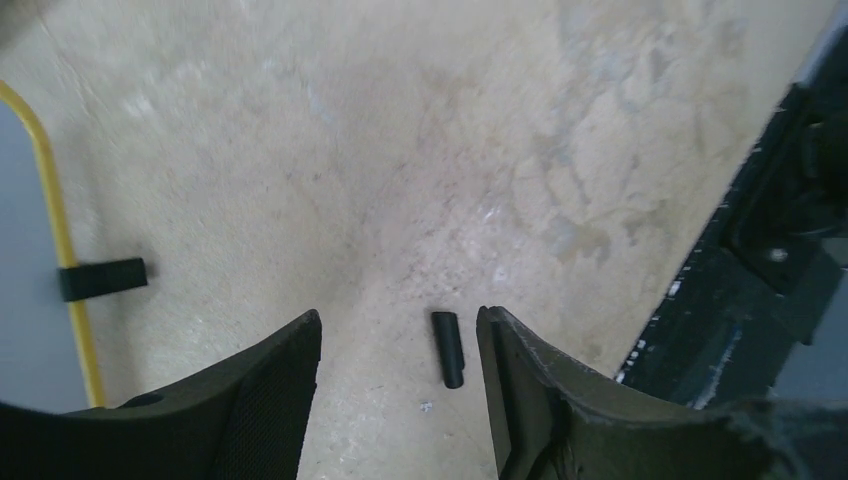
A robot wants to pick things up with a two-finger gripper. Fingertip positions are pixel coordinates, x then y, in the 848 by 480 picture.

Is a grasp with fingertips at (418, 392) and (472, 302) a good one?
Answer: No

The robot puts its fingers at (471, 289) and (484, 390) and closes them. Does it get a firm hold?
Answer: No

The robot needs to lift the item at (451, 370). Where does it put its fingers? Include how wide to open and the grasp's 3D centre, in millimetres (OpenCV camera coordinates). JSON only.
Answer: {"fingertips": [[434, 270], [464, 417]], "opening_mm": 84, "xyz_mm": [10, 55, 231]}

